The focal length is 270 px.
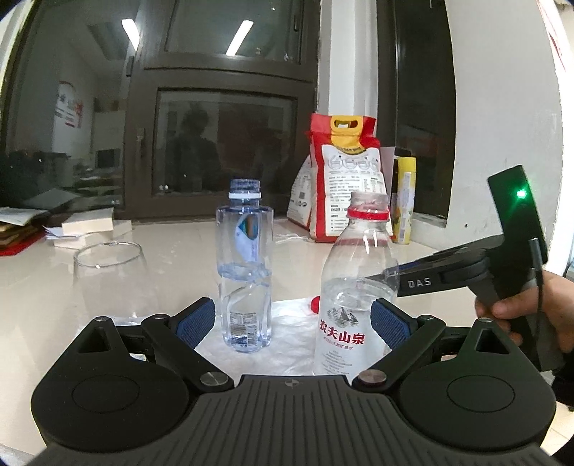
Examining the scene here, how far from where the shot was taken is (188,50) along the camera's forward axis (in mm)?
739

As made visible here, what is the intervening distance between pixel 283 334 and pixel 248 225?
141 mm

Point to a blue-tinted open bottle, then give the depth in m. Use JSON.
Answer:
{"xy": [246, 272], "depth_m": 0.244}

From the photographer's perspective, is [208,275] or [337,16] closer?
[208,275]

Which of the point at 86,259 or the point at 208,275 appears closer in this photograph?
the point at 86,259

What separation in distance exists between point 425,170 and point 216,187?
0.714m

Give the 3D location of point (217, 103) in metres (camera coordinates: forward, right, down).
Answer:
(0.846, -0.272, -0.472)

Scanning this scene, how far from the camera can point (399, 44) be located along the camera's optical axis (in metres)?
0.755

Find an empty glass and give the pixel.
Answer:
[111, 280]

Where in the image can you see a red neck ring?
[367,214]

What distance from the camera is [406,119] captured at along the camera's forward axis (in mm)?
808

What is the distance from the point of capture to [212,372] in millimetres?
63

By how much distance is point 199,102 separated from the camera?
81.9 centimetres

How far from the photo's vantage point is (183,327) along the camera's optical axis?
0.099 meters

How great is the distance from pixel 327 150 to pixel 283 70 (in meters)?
0.457

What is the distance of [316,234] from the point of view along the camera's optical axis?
2.231 feet

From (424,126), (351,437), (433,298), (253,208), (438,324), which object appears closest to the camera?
(351,437)

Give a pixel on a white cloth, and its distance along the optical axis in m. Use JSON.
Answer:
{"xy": [294, 330], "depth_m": 0.307}

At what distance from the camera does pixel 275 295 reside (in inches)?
15.91

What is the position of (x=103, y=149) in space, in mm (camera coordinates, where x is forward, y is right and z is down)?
(727, -663, -304)

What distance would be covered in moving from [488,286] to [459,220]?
510 mm
